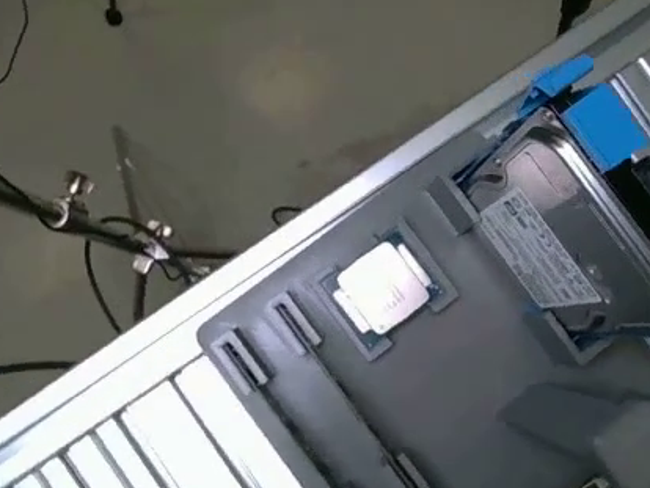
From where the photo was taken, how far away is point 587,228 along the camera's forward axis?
23.8 centimetres

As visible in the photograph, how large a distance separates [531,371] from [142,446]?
9.21 inches

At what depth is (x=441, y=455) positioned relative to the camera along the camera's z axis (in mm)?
346

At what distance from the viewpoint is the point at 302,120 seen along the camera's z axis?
4.176ft

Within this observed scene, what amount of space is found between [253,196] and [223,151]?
111mm

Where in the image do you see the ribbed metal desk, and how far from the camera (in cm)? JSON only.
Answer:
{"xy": [190, 460], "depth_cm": 35.5}

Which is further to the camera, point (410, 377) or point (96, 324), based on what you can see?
point (96, 324)

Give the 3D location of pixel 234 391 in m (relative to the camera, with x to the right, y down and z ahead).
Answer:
(-0.053, 0.086, 0.355)

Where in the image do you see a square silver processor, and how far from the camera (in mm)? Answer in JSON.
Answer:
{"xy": [382, 289], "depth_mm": 347}

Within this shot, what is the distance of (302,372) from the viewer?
352mm

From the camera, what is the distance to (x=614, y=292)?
249 millimetres

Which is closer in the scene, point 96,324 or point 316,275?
point 316,275

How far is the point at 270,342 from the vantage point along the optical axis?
355 millimetres

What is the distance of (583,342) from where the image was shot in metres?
0.327

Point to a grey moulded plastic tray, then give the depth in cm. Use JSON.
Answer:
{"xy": [501, 389], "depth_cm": 35.3}

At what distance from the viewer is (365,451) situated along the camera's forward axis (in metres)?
0.346

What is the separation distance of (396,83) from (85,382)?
1.050 m

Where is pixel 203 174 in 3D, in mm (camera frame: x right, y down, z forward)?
(-242, -135, 1252)

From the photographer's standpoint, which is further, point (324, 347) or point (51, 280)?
point (51, 280)

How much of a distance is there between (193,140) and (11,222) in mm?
398
